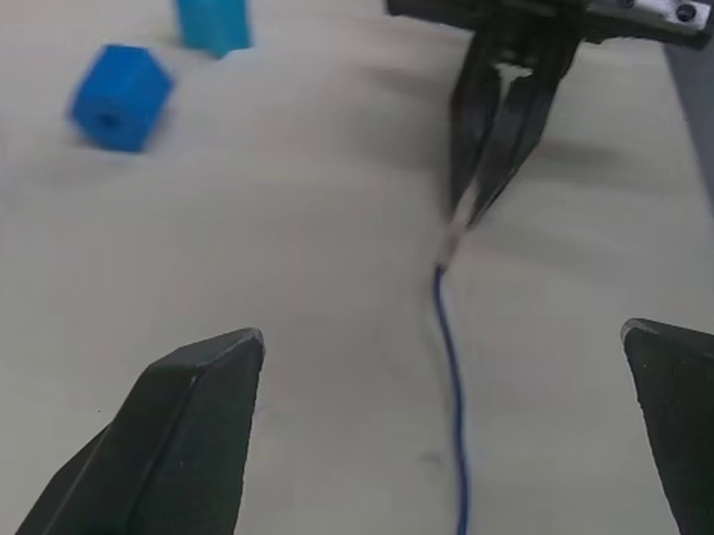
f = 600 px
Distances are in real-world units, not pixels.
1. Please compute the straight-line distance between the point at (179, 397) and the point at (216, 419).
~0.7 cm
2. Depth to the point at (494, 466), please.
~15.8 cm
3. The point at (179, 397) — depth?
~7.1 cm
4. is the point at (216, 419) closer than 4.3 cm to the camera
Reply YES or NO.
NO
5. Which object has the greater depth, the point at (150, 78) or the point at (159, 453)?
The point at (150, 78)
6. For this image, is the camera closer to the point at (178, 141) or not, when compared with the point at (698, 18)? Reply YES or NO.
NO
7. how far is it the point at (698, 18) to the point at (150, 78)
~20.1 cm
